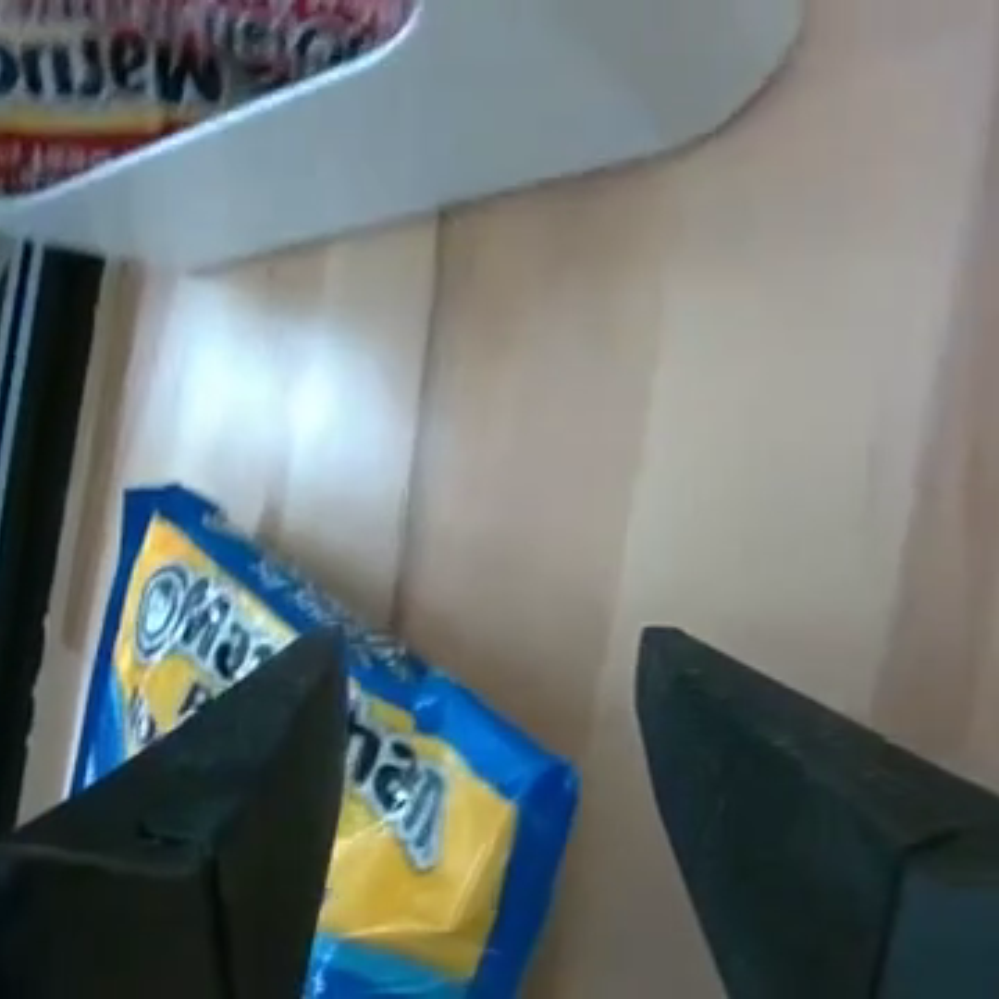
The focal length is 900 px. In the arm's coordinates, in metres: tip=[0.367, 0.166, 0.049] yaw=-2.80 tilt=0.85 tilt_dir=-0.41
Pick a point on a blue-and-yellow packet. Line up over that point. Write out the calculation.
Blue-and-yellow packet: at (448, 864)
Where the gripper would land: (679, 669)
Offset right in the picture ≈ -0.020 m
Offset up in the picture ≈ -0.028 m
Picture right, in the arm's axes = (cos(yaw), sin(yaw)) = (cos(-2.80), sin(-2.80)) = (-0.942, -0.335)
Picture up, in the arm's axes = (-sin(yaw), cos(yaw)) = (0.335, -0.942)
Move = offset right × picture right + offset up × picture up = -0.020 × (-0.942, -0.335) + (-0.028) × (0.335, -0.942) = (0.009, 0.033) m
New position = tip + move = (0.367, 0.166) + (0.009, 0.033) = (0.376, 0.199) m
Distance to move = √(0.009² + 0.033²) = 0.034 m
Lined up already (within 0.02 m)? 0.034 ≥ 0.02, so no
